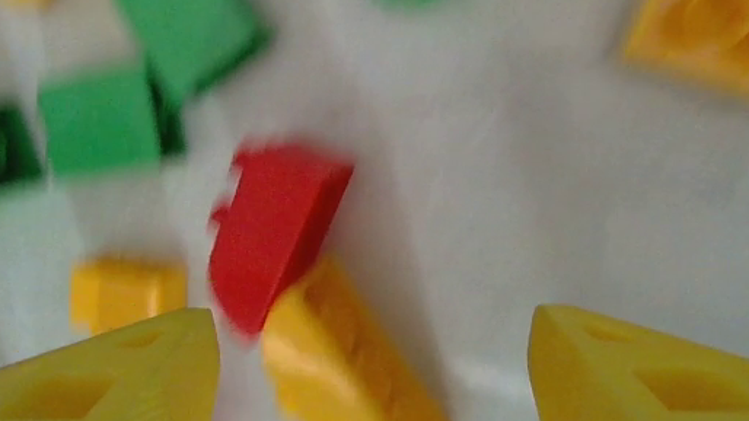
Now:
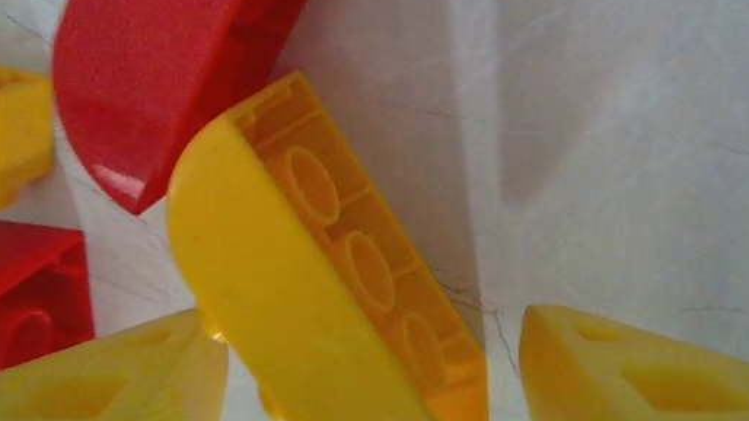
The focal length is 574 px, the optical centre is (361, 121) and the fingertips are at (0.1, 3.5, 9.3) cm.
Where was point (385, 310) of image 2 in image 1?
[386, 397]
